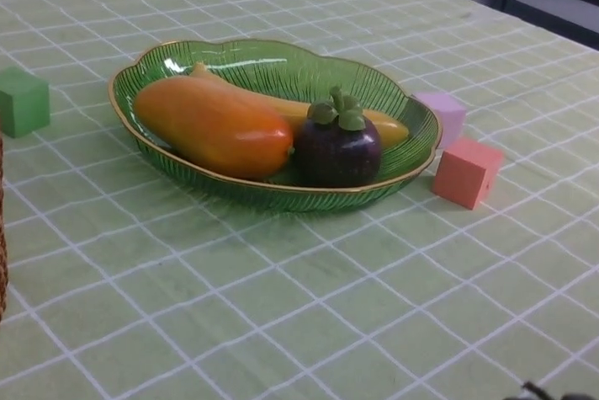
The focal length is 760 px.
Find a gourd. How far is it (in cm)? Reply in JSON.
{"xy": [218, 125], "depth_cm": 53.3}
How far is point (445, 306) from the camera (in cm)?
49.1
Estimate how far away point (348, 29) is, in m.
0.941
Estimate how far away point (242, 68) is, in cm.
70.0
